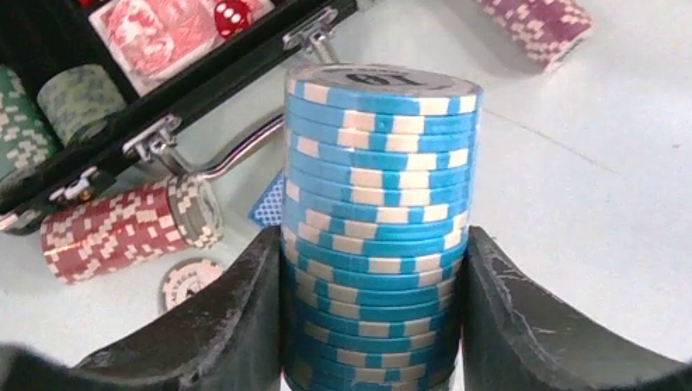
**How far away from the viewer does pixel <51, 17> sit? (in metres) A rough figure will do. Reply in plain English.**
Looks like 0.37 meters.

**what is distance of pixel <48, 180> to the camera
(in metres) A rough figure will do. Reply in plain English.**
That's 0.33 meters.

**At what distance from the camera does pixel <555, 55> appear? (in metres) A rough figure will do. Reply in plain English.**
The camera is 0.31 meters from pixel <555, 55>.

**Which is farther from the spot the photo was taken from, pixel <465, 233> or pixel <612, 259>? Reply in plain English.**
The more distant is pixel <612, 259>.

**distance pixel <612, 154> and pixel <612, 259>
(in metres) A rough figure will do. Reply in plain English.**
Estimated: 0.06 meters.

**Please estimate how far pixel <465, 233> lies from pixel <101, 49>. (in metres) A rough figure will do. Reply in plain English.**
I'd say 0.30 meters.

